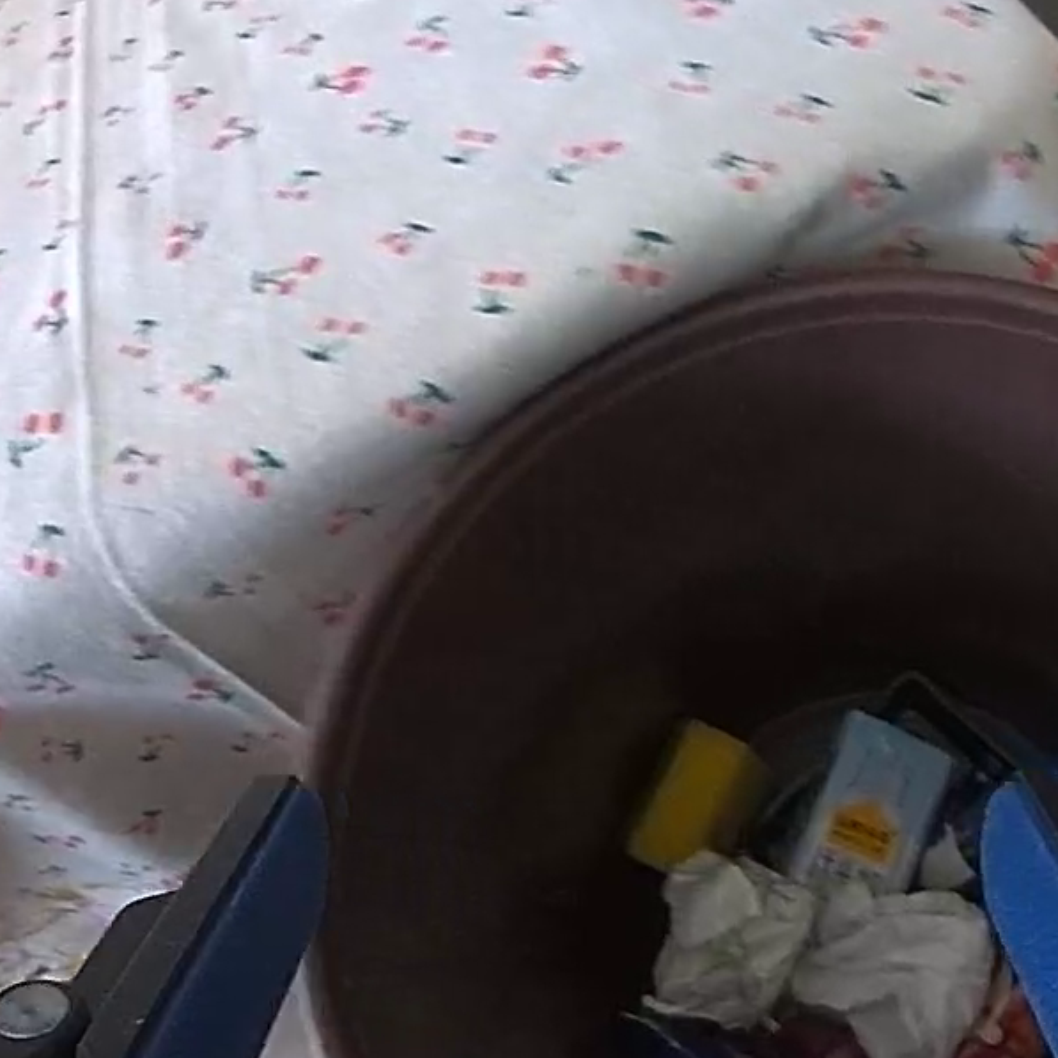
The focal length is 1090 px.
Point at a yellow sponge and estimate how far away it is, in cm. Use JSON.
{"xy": [704, 796], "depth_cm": 40.6}
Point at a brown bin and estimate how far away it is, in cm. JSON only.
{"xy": [784, 500], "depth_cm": 31.0}
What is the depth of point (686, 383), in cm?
25.9
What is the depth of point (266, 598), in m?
0.249
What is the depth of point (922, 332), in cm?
25.4
